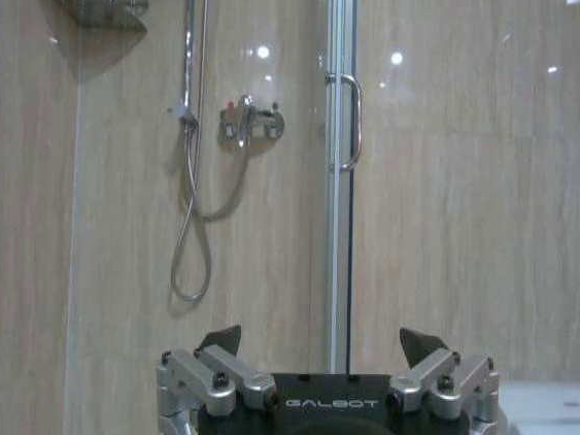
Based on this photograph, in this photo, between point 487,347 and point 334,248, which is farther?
point 487,347

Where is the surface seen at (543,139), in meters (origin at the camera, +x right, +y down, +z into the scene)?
(0.842, -0.194, 1.078)

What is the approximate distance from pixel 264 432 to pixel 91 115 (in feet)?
3.83

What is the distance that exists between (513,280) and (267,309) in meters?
0.79

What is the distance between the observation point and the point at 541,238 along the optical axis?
1054 millimetres

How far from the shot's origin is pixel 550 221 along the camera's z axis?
1.06m

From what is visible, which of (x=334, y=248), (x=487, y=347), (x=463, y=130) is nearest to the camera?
(x=334, y=248)

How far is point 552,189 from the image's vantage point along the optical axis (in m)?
1.07

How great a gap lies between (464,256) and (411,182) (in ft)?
0.80

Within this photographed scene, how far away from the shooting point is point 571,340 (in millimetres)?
1028

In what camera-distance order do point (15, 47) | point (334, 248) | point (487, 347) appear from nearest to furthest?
point (334, 248) < point (15, 47) < point (487, 347)

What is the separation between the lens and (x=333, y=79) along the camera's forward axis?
27.35 inches

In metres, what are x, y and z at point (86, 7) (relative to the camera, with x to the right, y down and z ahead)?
(-0.596, -0.460, 1.014)

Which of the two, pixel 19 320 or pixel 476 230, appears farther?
pixel 476 230

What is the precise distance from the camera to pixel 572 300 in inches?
40.84

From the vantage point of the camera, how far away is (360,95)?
69.8 cm

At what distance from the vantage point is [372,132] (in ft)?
3.55

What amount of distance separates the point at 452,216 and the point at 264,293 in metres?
0.63

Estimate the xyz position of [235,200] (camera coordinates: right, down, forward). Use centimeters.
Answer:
(-16.9, -4.1, 106.2)

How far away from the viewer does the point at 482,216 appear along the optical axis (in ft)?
3.48

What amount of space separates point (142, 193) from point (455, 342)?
1040 millimetres

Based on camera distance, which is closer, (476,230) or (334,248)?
(334,248)

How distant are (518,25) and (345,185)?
89.4cm
